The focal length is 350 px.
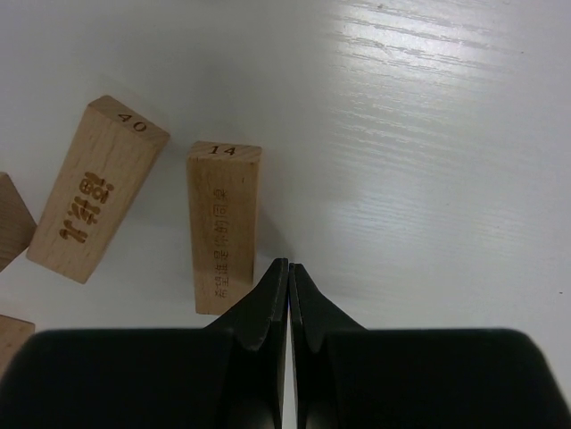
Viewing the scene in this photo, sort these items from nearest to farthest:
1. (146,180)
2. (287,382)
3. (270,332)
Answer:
(270,332)
(287,382)
(146,180)

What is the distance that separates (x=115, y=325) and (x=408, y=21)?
18.5 centimetres

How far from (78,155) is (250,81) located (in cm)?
6.2

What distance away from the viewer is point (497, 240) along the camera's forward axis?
5.90 inches

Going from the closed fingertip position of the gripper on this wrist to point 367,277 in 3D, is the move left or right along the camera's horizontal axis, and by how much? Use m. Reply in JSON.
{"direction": "right", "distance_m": 0.037}

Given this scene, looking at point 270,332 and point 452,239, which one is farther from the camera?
point 452,239

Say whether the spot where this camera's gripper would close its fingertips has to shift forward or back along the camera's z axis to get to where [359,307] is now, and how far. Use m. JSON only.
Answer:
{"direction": "forward", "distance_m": 0.022}

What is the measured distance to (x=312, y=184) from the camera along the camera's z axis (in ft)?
0.447

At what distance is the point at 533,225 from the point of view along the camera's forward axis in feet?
0.479

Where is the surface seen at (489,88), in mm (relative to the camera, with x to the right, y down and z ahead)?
(67, -44, 117)

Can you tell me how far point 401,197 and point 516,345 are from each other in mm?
110

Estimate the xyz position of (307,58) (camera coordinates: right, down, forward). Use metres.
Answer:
(0.005, -0.052, 0.113)

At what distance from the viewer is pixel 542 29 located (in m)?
0.108

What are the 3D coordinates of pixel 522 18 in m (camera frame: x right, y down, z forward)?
(0.071, -0.061, 0.106)

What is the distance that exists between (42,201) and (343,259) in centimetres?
12.7

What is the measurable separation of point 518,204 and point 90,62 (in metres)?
0.166

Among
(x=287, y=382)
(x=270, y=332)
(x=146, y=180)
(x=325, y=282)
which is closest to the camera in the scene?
(x=270, y=332)

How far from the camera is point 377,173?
0.439 ft

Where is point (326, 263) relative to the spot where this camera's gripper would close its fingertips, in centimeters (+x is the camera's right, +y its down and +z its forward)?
(1.8, -0.2, 0.8)

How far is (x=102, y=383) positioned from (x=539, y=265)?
0.181 metres

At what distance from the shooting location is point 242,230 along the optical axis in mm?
128

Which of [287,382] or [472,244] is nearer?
[287,382]

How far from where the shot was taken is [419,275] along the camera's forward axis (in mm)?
160

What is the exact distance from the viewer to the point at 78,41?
0.110 metres

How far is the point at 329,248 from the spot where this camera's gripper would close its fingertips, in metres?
0.021

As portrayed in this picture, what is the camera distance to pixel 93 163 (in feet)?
0.384

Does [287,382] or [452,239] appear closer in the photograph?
[287,382]
